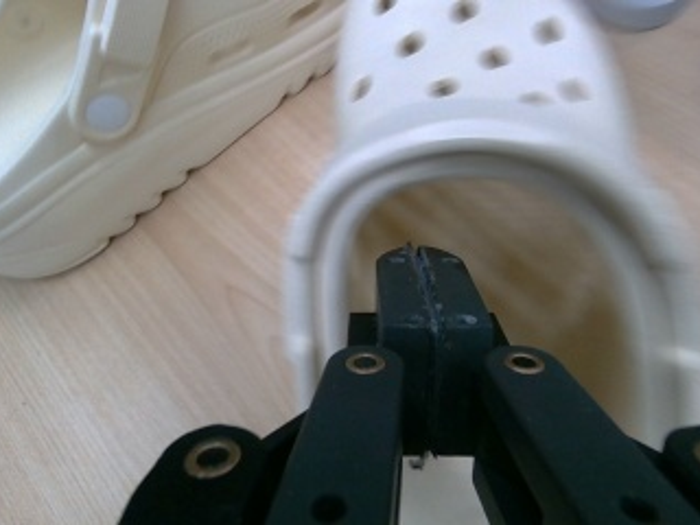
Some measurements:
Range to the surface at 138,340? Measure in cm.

Approximately 20.6 centimetres

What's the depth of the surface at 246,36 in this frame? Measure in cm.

Approximately 19.5 centimetres

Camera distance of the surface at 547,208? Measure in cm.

Approximately 18.3 centimetres

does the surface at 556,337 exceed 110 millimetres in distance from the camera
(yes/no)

Yes

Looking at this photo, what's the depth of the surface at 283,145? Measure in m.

Approximately 0.223 metres

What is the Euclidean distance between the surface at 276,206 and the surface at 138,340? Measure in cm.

Approximately 8.1 centimetres

